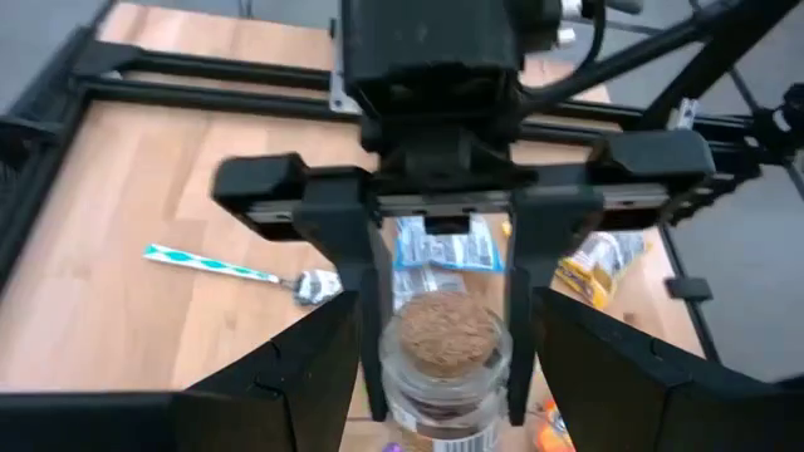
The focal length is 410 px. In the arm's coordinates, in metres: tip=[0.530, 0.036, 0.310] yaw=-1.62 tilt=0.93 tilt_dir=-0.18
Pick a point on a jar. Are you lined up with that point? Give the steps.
Jar: pixel (442, 352)
Going straight down, the gripper lands at: (435, 312)
Error right in the image: about 0.001 m
Error up in the image: about -0.012 m
Image right, in the arm's axes = (cos(yaw), sin(yaw)) = (cos(-1.62), sin(-1.62)) = (-0.049, -0.999)
Image up, in the arm's axes = (-sin(yaw), cos(yaw)) = (0.999, -0.049)
Move = error right * image right + error up * image up = 0.001 * (-0.049, -0.999) + (-0.012) * (0.999, -0.049) = (-0.012, 0.000) m
Target = tip + move = (0.530, 0.036) + (-0.012, 0.000) = (0.518, 0.036) m
Length of the move = sqrt((-0.012)^2 + 0.000^2) = 0.012 m
Lined up (within 0.02 m)? 0.012 < 0.02, so yes
